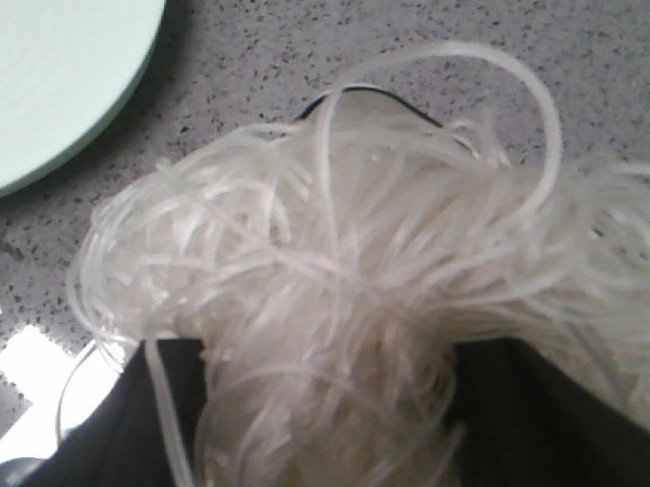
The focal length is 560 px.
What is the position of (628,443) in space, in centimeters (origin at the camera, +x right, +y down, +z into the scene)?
(3.8, 2.5, 7.4)

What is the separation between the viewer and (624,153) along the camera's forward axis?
216 mm

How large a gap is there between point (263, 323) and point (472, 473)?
4.6 cm

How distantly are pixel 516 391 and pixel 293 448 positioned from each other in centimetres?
4.0

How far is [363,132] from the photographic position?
131 mm

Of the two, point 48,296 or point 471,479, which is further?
point 48,296

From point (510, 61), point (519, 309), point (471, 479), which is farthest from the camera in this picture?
point (510, 61)

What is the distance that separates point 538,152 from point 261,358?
15.1cm

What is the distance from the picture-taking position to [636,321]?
148 mm

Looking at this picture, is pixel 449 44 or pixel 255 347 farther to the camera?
pixel 449 44

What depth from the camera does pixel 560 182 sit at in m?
0.21

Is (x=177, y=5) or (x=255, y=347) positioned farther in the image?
(x=177, y=5)

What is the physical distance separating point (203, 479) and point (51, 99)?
161 mm

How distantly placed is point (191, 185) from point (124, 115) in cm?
9.1

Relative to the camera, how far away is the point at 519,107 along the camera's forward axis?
219 mm

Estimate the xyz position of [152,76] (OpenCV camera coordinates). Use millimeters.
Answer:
(-66, -64, 215)

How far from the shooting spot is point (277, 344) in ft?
0.36

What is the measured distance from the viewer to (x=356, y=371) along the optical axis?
0.355 feet

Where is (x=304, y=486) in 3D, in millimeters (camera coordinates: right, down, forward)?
(-4, 43, 103)

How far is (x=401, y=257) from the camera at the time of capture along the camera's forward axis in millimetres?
118

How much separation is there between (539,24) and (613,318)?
140 millimetres

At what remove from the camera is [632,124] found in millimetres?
219

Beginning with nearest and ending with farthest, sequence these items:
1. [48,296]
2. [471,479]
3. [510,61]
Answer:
[471,479] → [48,296] → [510,61]
